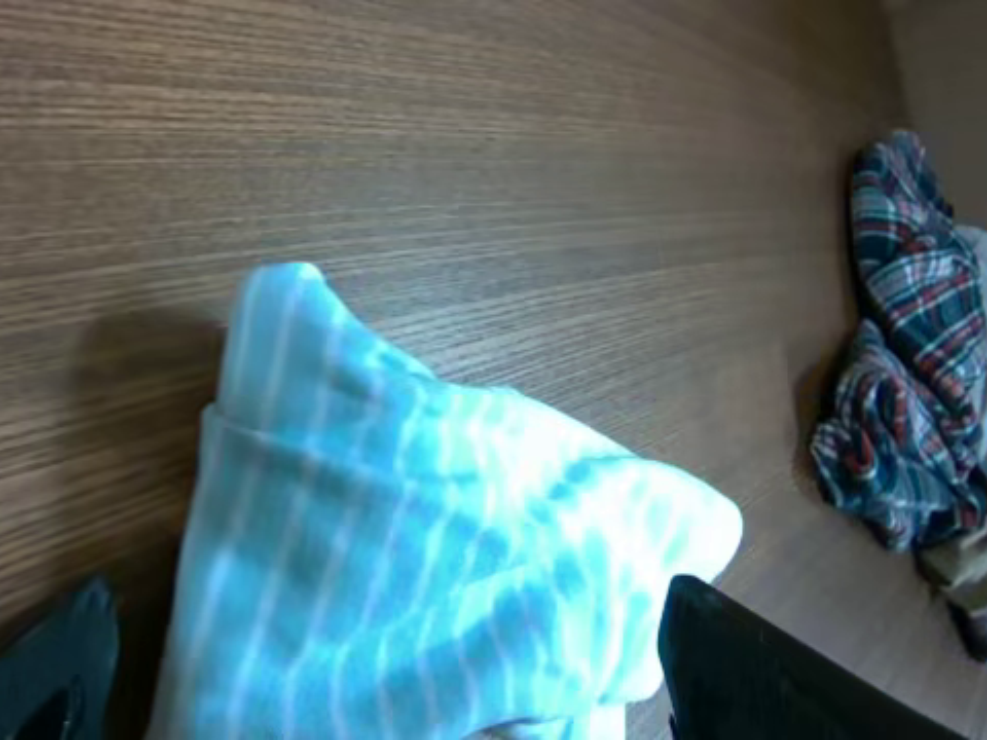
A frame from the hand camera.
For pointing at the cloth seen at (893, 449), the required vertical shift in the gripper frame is down.
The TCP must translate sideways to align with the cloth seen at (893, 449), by 0.270 metres to the right.
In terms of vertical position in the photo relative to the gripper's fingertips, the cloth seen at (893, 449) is further up.
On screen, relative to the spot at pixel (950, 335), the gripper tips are lower.
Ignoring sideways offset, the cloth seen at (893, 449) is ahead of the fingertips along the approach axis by 0.233 metres.
